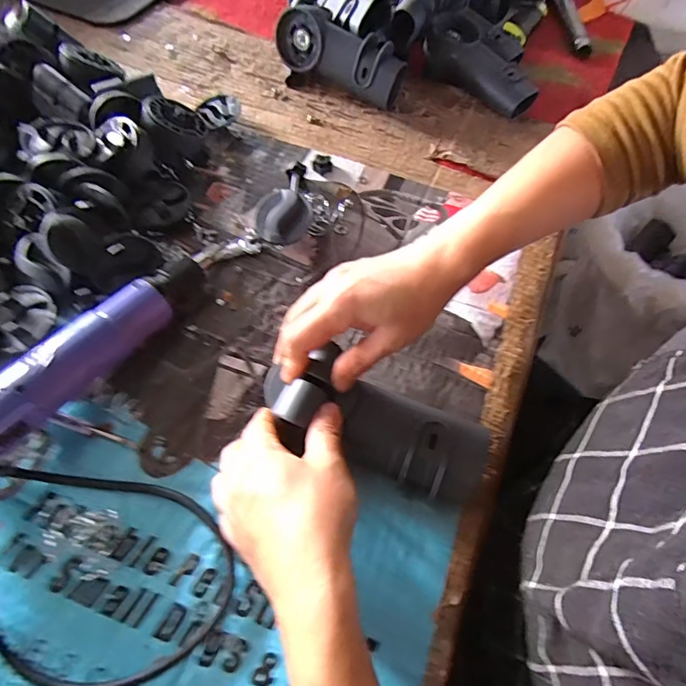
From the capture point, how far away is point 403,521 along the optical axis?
0.319 m

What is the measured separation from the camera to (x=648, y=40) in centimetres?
74.9

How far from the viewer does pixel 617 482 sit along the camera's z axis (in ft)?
0.696

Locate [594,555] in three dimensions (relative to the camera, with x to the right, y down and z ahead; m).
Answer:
(0.111, 0.093, 0.197)

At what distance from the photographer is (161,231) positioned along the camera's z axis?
43.6 cm

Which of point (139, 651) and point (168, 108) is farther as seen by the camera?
point (168, 108)

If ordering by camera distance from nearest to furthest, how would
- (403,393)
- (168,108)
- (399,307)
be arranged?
(399,307), (403,393), (168,108)

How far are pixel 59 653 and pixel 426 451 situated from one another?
0.252 metres

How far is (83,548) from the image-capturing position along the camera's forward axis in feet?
0.985

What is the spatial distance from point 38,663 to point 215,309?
25.7 centimetres

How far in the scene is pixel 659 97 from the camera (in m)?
0.265

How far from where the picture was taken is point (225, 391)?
36.5cm

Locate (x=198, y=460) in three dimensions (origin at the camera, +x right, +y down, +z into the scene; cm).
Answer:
(-10.5, 8.6, 33.8)

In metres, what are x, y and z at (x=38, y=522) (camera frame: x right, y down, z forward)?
(-0.202, 0.119, 0.312)

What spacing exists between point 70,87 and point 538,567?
1.978 feet

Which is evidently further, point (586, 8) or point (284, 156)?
point (586, 8)

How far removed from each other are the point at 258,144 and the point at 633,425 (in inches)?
17.98

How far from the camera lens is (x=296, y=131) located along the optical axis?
0.521 m

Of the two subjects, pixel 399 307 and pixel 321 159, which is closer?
pixel 399 307

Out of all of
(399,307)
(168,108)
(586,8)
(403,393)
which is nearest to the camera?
(399,307)

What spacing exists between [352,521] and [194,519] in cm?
13.4

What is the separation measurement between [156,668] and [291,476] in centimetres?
14.8

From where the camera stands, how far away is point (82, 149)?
0.423 metres
